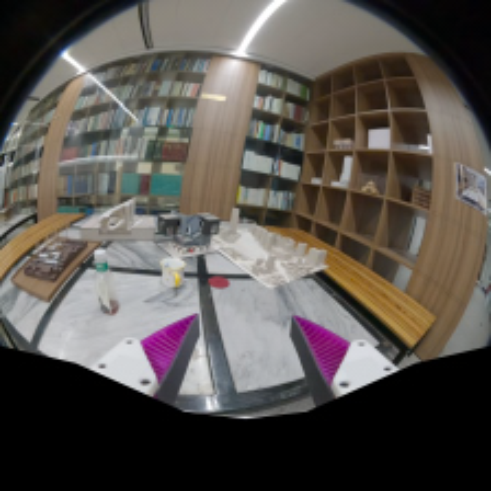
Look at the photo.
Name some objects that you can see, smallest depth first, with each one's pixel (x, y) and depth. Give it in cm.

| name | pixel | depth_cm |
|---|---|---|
| clear plastic bottle | [106, 294] | 43.9 |
| white and yellow mug | [172, 270] | 66.1 |
| red round coaster | [220, 281] | 80.7 |
| white architectural model | [270, 259] | 95.0 |
| white architectural model | [121, 222] | 100.7 |
| dark gray architectural model | [187, 231] | 104.1 |
| white box | [378, 139] | 138.5 |
| wooden bench | [345, 261] | 158.4 |
| white architectural model | [347, 167] | 183.5 |
| book | [104, 178] | 200.9 |
| book | [130, 183] | 217.7 |
| book | [145, 180] | 223.8 |
| wooden bookshelf | [281, 104] | 227.3 |
| book | [161, 185] | 229.4 |

